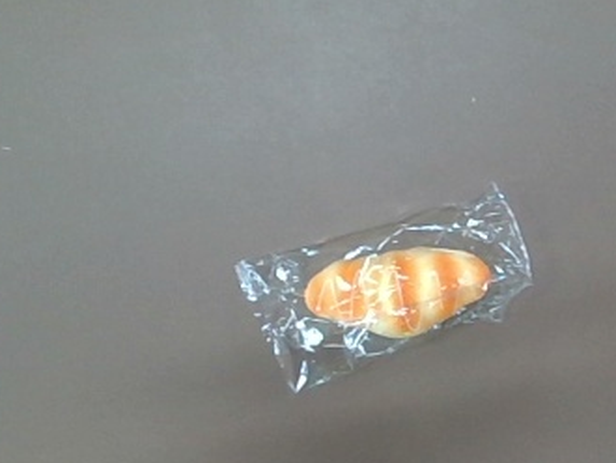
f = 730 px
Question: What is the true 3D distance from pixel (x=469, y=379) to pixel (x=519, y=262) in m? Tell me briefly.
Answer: Somewhere around 0.093 m.

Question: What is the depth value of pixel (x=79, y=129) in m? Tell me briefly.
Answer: It's 0.524 m away.

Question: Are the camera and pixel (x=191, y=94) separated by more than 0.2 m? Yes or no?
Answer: yes

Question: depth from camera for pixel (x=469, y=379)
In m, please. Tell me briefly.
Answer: Its depth is about 0.513 m.

